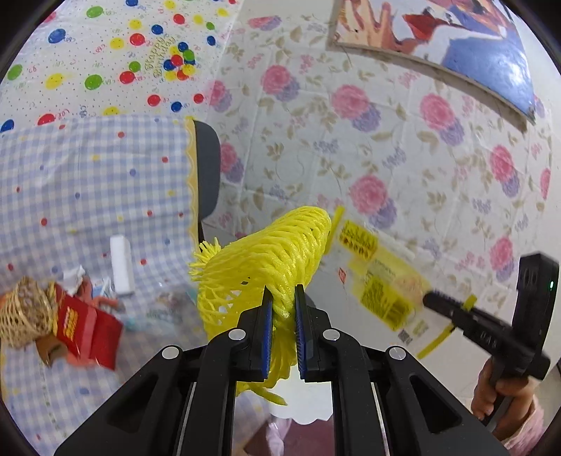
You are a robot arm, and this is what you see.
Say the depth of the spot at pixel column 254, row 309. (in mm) 94 mm
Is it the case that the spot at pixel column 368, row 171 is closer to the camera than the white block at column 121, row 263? No
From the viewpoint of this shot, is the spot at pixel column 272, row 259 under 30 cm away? Yes
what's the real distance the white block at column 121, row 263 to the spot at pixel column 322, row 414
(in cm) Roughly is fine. 49 cm
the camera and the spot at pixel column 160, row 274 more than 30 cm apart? Yes
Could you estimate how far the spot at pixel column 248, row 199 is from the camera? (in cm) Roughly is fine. 73 cm
